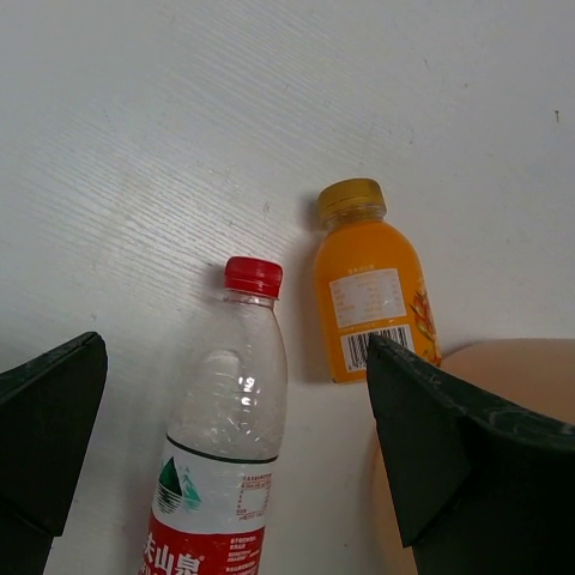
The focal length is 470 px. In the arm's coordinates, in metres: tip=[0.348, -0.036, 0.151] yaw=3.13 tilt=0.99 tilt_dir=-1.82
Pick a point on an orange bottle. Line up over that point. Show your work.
Orange bottle: at (370, 284)
Where the gripper would land: (166, 333)
Error right in the image: about 0.098 m
Error up in the image: about 0.027 m
Image right, in the arm's axes = (cos(yaw), sin(yaw)) = (cos(3.13), sin(3.13)) = (-1.000, 0.012)
Image up, in the arm's axes = (-sin(yaw), cos(yaw)) = (-0.012, -1.000)
Move = error right * image right + error up * image up = 0.098 * (-1.000, 0.012) + 0.027 * (-0.012, -1.000) = (-0.098, -0.026) m
Target = tip + move = (0.348, -0.036) + (-0.098, -0.026) = (0.250, -0.062) m
Length of the move = sqrt((-0.098)^2 + (-0.026)^2) = 0.101 m
Lined up before the move (within 0.02 m)? 0.101 >= 0.02, so no
